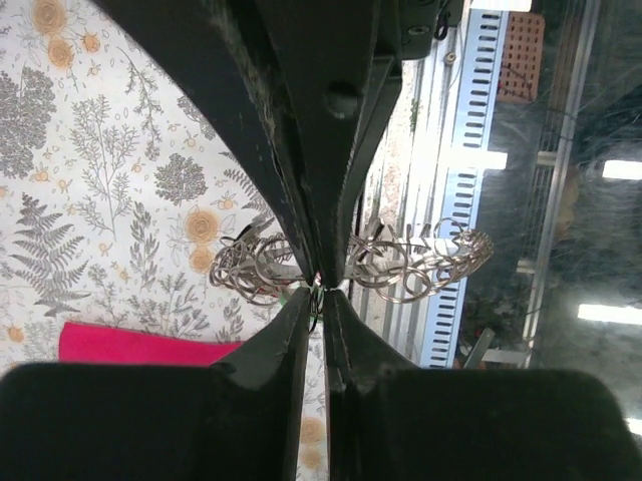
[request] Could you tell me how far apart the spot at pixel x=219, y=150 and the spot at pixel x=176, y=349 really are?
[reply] 24.4 cm
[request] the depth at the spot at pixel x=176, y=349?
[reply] The depth is 47.4 cm.
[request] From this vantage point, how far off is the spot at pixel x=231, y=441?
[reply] The spot at pixel x=231, y=441 sits about 4.9 cm away.
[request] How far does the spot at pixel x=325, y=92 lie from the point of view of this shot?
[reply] Somewhere near 8.1 cm.
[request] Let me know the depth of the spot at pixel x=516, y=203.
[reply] 43.6 cm.
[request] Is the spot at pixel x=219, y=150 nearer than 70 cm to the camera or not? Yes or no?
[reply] yes
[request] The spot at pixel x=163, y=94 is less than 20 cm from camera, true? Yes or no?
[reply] no
